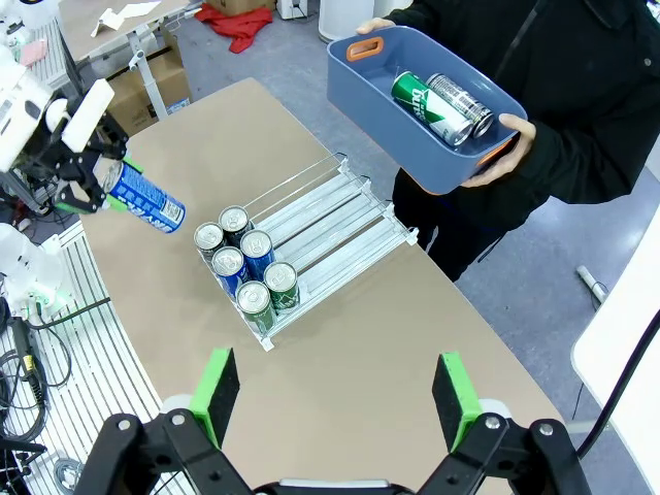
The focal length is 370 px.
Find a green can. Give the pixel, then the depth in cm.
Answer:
[416,95], 50.9 cm

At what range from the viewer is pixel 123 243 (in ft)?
2.43

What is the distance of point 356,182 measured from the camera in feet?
2.68

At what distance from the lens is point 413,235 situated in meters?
0.76

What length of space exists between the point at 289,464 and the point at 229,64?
8.160ft

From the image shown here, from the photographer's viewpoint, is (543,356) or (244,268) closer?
(244,268)

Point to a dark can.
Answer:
[460,105]

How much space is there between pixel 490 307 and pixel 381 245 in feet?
3.87

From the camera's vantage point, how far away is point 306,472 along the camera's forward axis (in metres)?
0.57

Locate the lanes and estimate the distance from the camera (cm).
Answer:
(330, 212), 78.3 cm

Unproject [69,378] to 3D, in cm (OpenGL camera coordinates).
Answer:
(-63.7, -29.9, -72.3)

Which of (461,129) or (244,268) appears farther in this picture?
(244,268)

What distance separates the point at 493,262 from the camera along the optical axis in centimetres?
178.0

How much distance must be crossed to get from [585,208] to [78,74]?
10.903 ft

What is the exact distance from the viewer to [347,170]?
831 millimetres

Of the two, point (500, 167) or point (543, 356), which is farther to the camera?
point (543, 356)

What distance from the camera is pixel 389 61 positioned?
0.59 m

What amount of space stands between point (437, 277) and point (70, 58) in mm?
2183

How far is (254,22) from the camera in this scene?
2.45 metres

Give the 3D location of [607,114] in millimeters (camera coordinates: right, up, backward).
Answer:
(451, 230, -444)
